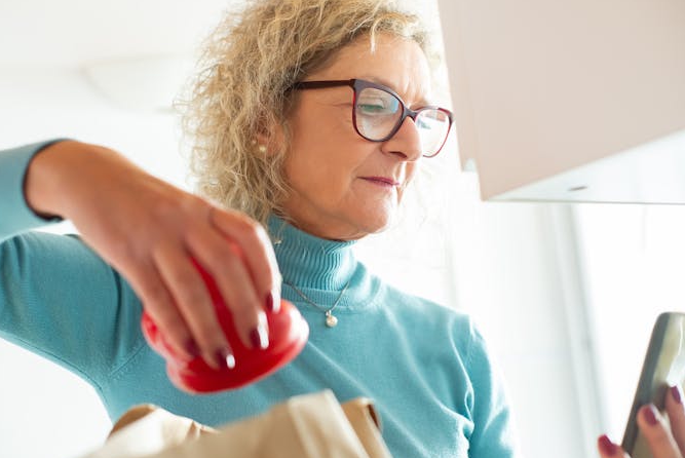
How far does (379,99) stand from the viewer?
3.20 feet

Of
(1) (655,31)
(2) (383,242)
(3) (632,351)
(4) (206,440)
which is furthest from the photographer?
(3) (632,351)

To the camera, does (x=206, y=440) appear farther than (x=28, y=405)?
No

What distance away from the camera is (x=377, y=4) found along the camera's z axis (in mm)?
1082

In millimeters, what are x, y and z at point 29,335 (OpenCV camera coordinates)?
(-302, 103, 802)

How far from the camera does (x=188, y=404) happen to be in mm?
883

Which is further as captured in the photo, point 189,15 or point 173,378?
point 189,15

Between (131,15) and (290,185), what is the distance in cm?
108

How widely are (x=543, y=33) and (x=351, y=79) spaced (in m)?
0.47

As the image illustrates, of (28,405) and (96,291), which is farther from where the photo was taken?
(28,405)

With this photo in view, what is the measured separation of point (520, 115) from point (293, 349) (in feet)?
0.83

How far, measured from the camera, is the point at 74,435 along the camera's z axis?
7.40ft

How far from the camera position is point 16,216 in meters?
0.50

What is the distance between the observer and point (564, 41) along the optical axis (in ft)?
1.75

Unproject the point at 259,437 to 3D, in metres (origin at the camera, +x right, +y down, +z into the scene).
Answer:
(-0.04, 0.10, 0.38)

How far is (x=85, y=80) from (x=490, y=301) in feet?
3.99

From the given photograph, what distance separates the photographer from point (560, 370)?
6.83ft

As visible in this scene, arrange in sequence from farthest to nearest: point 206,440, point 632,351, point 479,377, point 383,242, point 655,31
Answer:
point 632,351 > point 383,242 > point 479,377 > point 655,31 > point 206,440

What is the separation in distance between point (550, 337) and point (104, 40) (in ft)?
4.38

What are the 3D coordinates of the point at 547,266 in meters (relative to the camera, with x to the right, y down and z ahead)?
(0.53, 0.10, 2.14)

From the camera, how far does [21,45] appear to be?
2.02m

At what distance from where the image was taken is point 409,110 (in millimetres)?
976

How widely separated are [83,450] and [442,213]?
133cm
